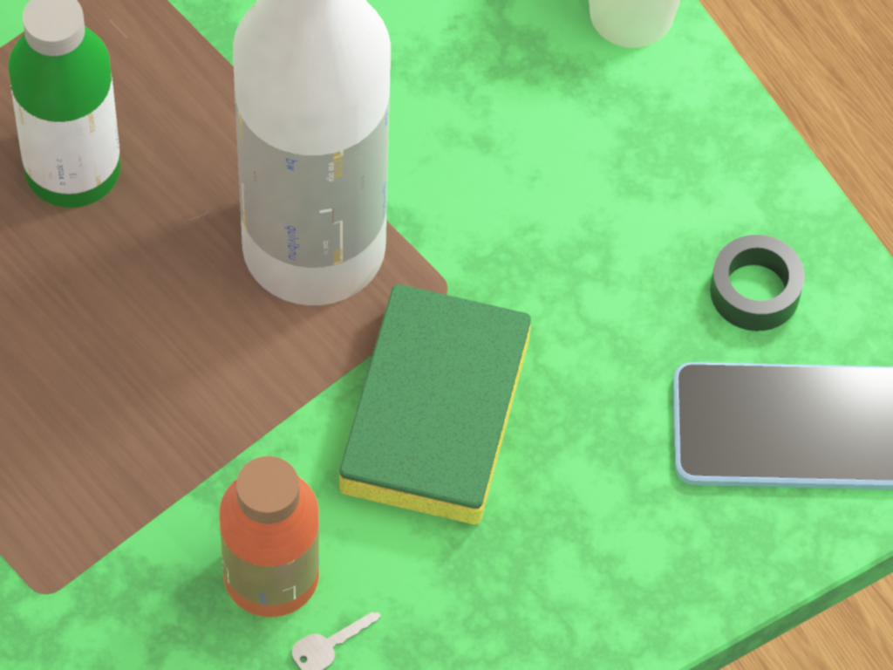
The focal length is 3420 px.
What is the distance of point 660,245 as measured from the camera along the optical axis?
181.9 cm

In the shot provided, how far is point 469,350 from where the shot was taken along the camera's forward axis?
1757 mm

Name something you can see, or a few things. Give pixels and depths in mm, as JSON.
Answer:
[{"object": "sponge", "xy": [435, 404], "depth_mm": 1741}]

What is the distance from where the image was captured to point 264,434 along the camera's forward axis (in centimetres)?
175.8

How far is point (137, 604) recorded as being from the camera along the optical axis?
1711 millimetres

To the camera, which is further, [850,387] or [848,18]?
[848,18]

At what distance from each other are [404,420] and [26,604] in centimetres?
21.1

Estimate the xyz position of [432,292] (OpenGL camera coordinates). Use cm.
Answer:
(-0.7, 2.2, -177.2)

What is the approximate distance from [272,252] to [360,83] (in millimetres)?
156

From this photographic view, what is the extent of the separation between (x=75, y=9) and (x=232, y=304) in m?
0.185

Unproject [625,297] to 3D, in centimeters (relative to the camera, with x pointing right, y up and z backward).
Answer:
(9.4, 2.0, -180.3)

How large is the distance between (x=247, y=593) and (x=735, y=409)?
0.896 ft

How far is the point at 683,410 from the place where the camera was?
1763 millimetres

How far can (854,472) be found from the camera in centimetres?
174.9

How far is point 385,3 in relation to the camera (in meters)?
1.888

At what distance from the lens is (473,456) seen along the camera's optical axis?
1.728m

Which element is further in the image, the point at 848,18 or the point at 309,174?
the point at 848,18

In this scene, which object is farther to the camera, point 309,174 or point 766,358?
point 766,358
